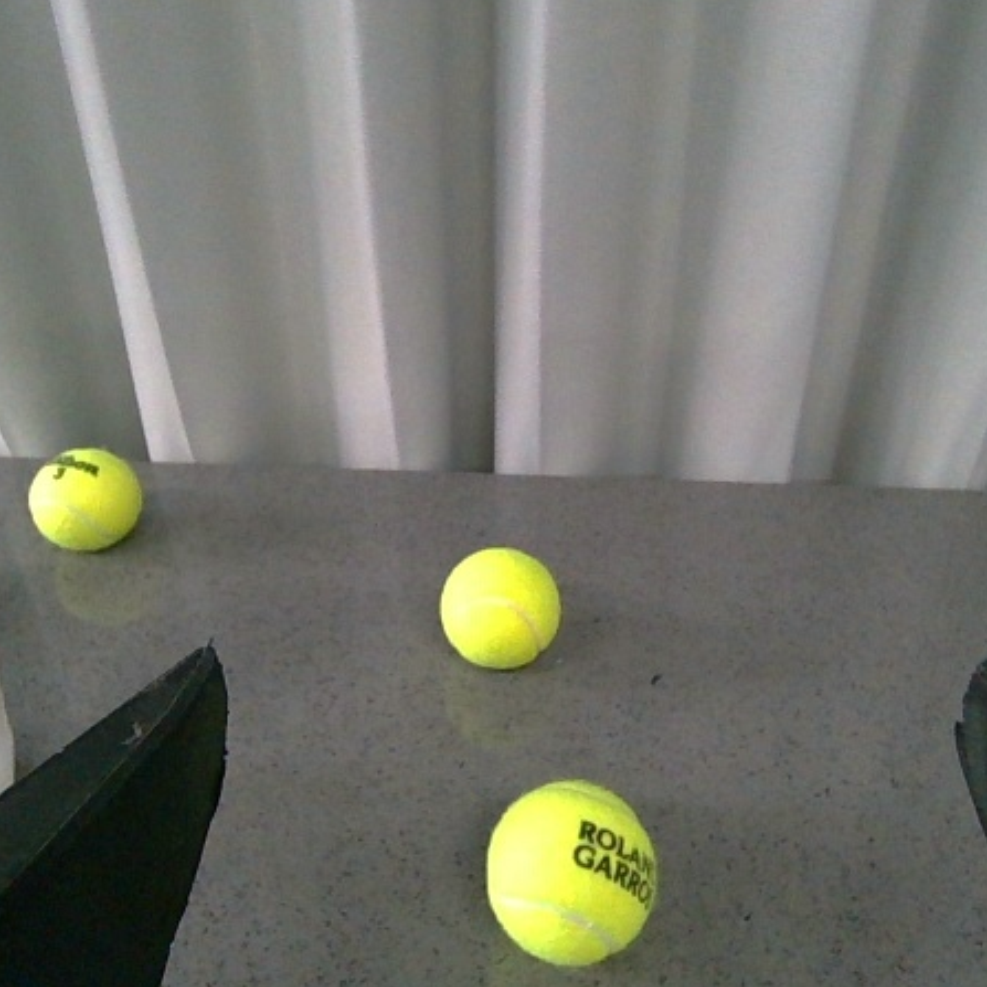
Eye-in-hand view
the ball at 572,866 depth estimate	0.32 metres
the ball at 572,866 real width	0.07 metres
